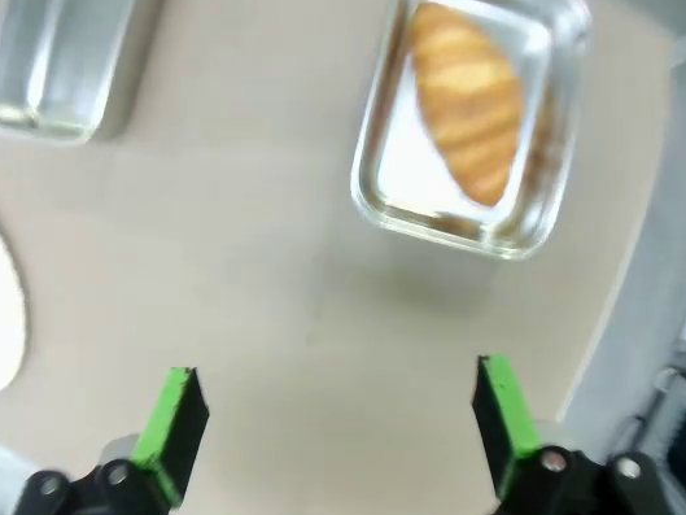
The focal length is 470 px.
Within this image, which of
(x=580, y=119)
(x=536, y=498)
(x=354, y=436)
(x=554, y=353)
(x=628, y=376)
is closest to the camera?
(x=536, y=498)

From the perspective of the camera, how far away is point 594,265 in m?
0.327

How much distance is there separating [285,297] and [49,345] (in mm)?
237

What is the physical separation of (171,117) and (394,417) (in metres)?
0.291

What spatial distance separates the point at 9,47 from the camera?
28.0cm

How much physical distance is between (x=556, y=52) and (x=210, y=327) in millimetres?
332

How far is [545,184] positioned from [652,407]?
57.33 inches

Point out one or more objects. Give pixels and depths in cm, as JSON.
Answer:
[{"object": "bread", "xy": [466, 99], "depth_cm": 26.7}]

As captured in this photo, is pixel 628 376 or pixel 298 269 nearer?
pixel 298 269

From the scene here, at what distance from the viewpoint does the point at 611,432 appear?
130.6cm

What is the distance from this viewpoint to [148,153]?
1.088 feet

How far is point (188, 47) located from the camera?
314 mm

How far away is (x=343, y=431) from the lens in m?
0.366

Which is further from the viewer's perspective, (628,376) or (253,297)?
(628,376)

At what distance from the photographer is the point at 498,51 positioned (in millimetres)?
300

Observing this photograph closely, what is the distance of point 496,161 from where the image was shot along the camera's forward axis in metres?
0.285

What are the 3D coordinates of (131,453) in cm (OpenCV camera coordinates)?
(-5.0, 4.6, 9.7)

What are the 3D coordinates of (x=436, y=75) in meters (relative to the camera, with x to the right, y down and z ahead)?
(0.058, -0.111, 0.270)
